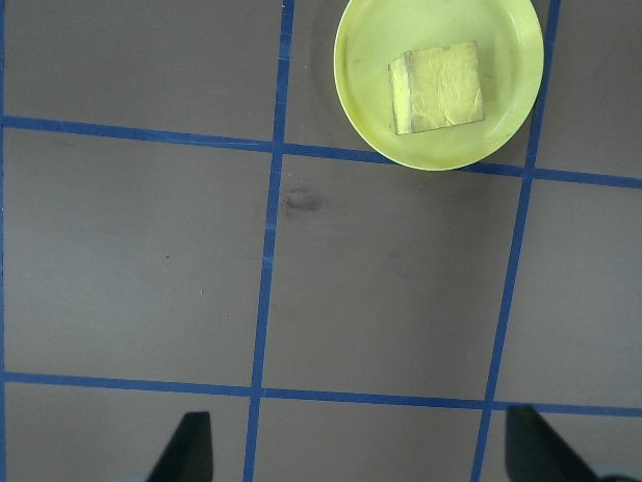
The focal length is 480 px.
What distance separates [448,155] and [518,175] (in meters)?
0.075

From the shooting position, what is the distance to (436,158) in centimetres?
43.3

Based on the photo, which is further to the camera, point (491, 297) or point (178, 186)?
point (491, 297)

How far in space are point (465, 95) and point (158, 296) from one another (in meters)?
0.321

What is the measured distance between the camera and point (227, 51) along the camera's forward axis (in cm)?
41.4

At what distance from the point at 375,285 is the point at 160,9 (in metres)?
0.308

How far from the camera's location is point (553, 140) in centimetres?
44.9

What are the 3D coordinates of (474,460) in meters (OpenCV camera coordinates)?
(0.162, 0.231, 0.505)

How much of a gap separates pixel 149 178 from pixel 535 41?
14.15 inches

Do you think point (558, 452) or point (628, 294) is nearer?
point (558, 452)

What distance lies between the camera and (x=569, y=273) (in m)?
0.474

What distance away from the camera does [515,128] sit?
42.6cm

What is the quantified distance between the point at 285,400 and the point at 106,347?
17.9 cm

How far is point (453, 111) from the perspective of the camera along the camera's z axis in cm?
37.7

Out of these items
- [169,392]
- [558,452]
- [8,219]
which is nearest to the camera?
[558,452]

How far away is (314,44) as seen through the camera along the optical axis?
0.419m

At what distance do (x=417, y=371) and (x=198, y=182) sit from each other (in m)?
0.281

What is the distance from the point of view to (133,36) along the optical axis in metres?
0.407

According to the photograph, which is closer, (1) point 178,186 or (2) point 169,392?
(1) point 178,186

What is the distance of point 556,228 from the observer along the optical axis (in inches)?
18.29

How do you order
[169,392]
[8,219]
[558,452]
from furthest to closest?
1. [169,392]
2. [8,219]
3. [558,452]

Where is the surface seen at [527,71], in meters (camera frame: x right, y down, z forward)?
(0.182, -0.150, 0.424)

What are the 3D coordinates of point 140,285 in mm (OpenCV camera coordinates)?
(-167, 42, 446)
